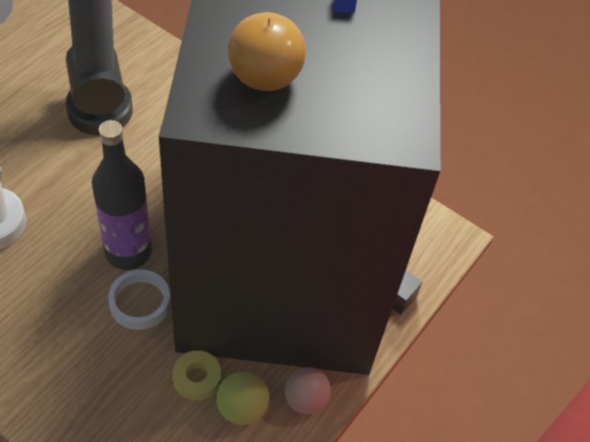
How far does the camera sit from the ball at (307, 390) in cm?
124cm
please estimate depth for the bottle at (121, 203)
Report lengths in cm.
125cm
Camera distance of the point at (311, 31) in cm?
102cm
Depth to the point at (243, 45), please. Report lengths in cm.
90cm
